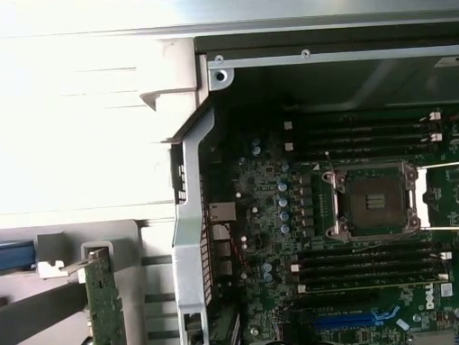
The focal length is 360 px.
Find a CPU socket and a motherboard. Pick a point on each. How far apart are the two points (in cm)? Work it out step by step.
CPU socket: pixel (374, 194), depth ≈ 35.2 cm
Motherboard: pixel (362, 225), depth ≈ 35.2 cm
Gap across the image ≈ 3.4 cm
Depth gap = 35.2 - 35.2 = 0.0 cm
Straight-line distance = √(gap across the image² + depth gap²) = √(3.4² + 0.0²) = 3.4 cm
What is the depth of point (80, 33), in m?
0.363
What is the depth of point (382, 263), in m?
0.353
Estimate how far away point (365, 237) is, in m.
0.353
